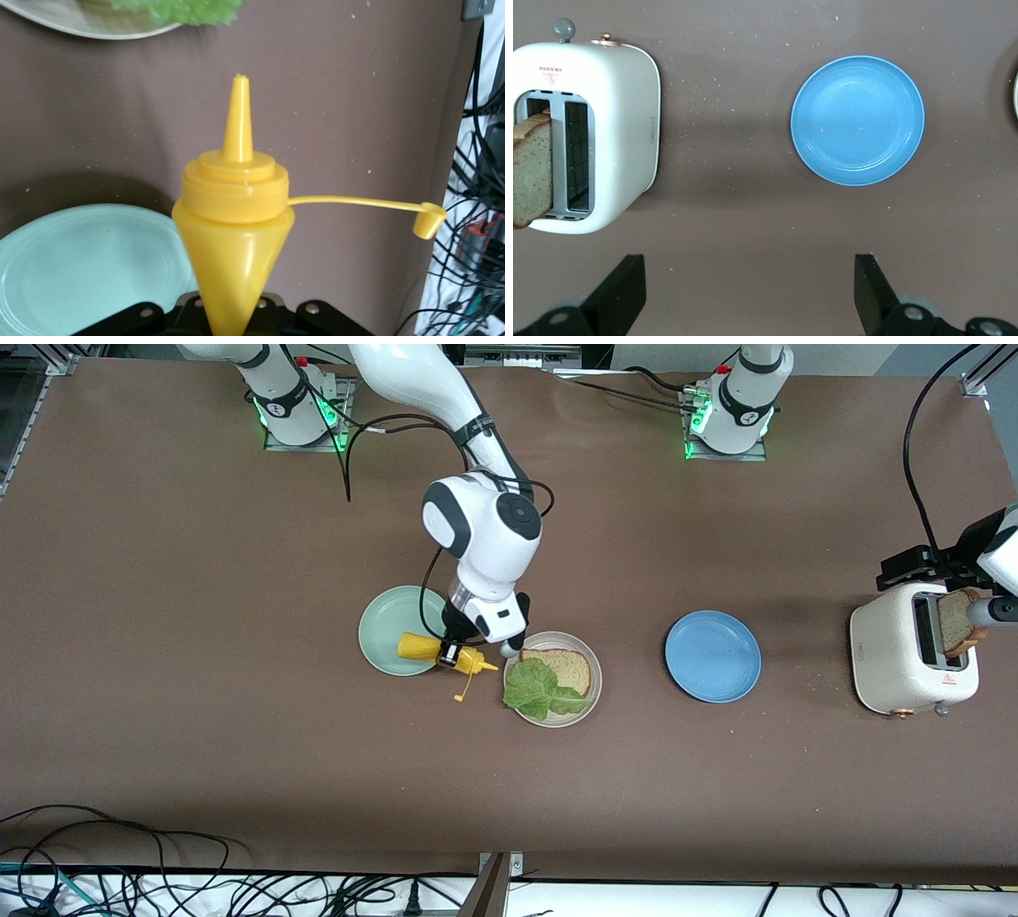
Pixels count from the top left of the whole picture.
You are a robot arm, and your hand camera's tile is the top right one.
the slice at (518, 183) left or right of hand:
left
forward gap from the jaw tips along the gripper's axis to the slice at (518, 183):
182 mm
